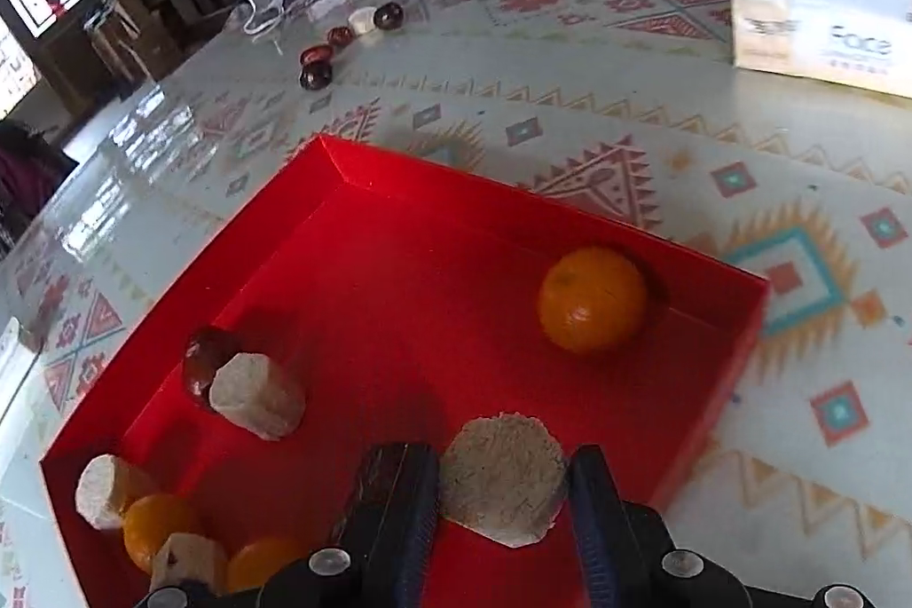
Q: Is it the orange at column 592, row 299 or the tissue box that's closer to the camera?
A: The orange
Q: Does the width of the orange at column 592, row 299 exceed 2 inches? Write 1 for yes and 0 for no.
A: 0
